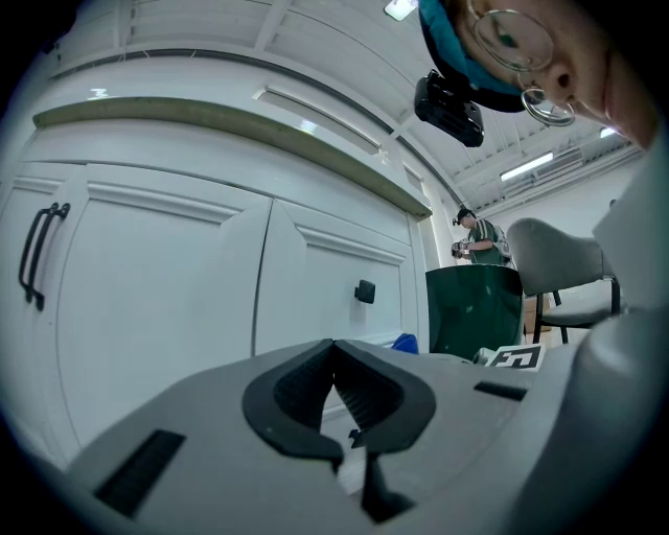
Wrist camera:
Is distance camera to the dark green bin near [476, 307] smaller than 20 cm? No
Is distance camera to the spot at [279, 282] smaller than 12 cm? No
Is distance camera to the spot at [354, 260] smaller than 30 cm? Yes
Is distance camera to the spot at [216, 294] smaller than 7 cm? No
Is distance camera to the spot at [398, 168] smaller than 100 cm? No
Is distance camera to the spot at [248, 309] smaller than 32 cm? Yes
